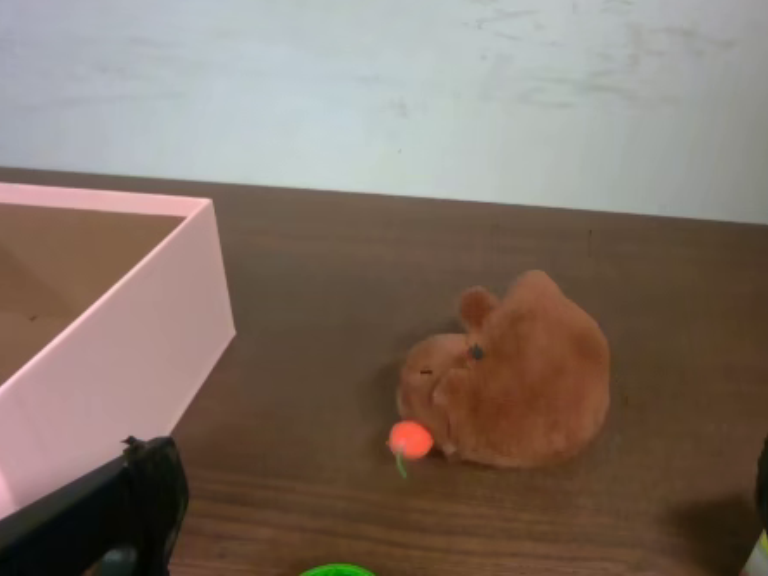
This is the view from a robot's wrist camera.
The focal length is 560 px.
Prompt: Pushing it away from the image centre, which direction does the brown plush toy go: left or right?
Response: right

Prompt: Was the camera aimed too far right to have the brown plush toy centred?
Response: no

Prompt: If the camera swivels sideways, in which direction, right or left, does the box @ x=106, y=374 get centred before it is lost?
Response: left

